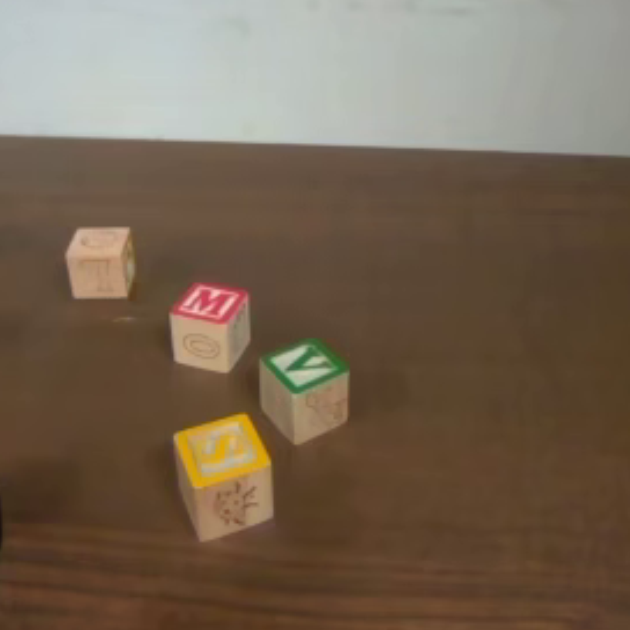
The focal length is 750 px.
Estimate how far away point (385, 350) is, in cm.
39.3
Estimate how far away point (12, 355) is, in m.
0.381
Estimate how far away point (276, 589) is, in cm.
27.1
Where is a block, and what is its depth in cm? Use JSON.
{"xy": [223, 466], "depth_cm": 28.1}
